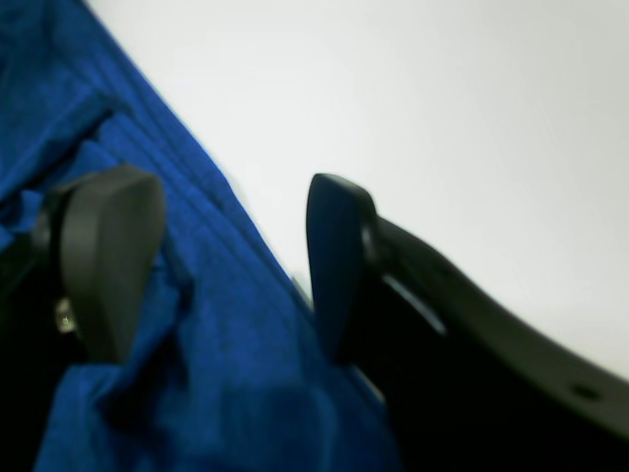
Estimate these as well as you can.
[INFO] range delta the point at (142, 53) minus the point at (583, 138) (millimeters): 51
[INFO] the point at (220, 364) z-depth (millimeters): 177
[INFO] range to the point at (499, 175) (millimeters): 179
[INFO] depth reading for the point at (203, 337) (millimeters): 182
